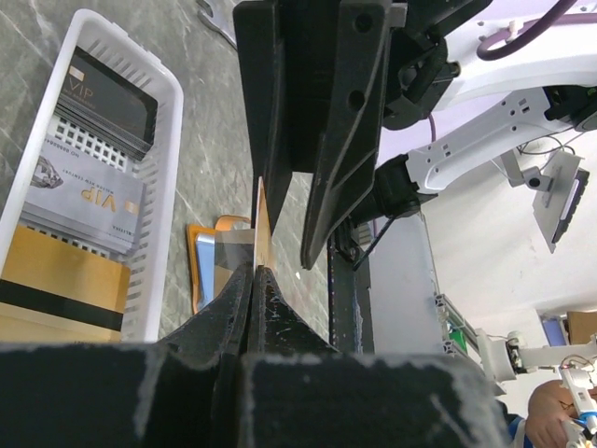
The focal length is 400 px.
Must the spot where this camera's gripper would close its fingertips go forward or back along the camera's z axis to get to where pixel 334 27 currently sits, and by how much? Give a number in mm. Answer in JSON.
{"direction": "forward", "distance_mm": 41}

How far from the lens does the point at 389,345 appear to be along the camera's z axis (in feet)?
2.238

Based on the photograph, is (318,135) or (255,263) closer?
(255,263)

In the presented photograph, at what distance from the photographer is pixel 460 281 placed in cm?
203.3

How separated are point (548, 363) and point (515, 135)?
2.882 feet

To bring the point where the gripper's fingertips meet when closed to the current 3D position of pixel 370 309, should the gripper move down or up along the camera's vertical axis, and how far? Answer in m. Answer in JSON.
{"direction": "down", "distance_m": 0.121}

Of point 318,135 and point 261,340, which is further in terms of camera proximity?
point 318,135

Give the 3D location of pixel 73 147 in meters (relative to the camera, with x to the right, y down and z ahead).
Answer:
(-0.159, -0.054, 0.274)

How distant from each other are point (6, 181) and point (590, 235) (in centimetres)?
198.8

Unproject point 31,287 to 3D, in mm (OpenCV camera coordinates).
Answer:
(-157, 37, 224)

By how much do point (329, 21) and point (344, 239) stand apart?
0.477 metres

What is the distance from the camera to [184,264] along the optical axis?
1.162ft

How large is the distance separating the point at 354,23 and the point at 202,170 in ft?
0.903

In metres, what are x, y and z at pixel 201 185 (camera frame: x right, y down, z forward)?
(-0.101, -0.040, 0.410)

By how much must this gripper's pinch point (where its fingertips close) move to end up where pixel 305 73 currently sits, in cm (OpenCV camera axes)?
(1.9, -9.5, 5.6)

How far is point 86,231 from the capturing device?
26.2cm

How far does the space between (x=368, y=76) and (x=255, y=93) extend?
0.176 feet

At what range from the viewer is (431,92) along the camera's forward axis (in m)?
0.327

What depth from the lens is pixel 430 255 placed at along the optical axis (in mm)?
1152

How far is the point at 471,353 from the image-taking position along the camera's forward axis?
1.095 metres

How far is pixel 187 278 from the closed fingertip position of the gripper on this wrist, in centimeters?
22.2

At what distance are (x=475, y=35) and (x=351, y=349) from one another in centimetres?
40.6

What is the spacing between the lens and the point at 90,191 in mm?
273

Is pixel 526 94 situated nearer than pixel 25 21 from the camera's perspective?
No

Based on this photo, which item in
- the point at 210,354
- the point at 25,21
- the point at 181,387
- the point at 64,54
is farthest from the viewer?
the point at 25,21

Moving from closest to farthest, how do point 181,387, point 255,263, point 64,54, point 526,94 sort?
1. point 181,387
2. point 255,263
3. point 64,54
4. point 526,94

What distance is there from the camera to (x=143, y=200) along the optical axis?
31.1cm
